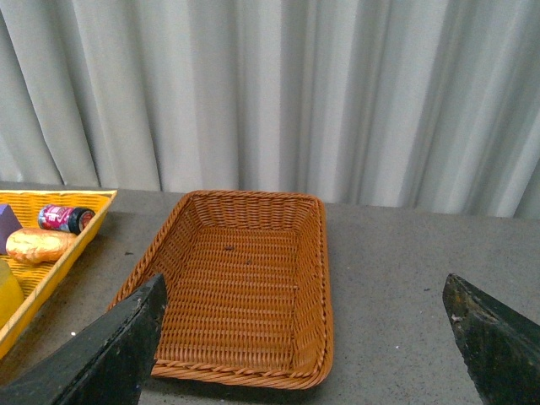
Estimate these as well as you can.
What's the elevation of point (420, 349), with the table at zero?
Its height is 0.0 inches.
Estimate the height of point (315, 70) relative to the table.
It's 10.3 inches up.
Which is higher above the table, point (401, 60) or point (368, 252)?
Point (401, 60) is higher.
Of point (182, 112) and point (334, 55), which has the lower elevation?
It's point (182, 112).
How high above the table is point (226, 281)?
It's 0.6 inches up.
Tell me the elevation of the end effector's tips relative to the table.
The drop is 11.0 inches.
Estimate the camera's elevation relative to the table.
It's 13.8 inches up.
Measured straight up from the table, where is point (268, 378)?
Its height is 2.5 inches.
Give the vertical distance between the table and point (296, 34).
Its height is 12.6 inches.
